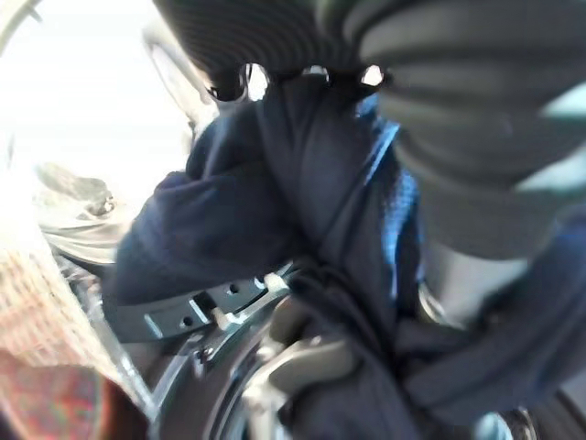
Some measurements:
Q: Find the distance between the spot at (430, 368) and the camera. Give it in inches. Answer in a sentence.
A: I'd estimate 3.7 in.
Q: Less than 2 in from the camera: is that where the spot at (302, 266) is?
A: Nope.
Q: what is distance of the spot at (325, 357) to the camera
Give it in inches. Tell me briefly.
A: Approximately 3.9 in.
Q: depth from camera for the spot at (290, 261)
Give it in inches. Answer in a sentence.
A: The camera is 4.2 in from the spot at (290, 261).
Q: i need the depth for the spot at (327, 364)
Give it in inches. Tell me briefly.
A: Maybe 4.0 in.
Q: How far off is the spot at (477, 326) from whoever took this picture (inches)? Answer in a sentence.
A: It's about 3.6 in away.
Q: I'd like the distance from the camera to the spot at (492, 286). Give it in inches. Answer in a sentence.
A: Its depth is about 3.1 in.
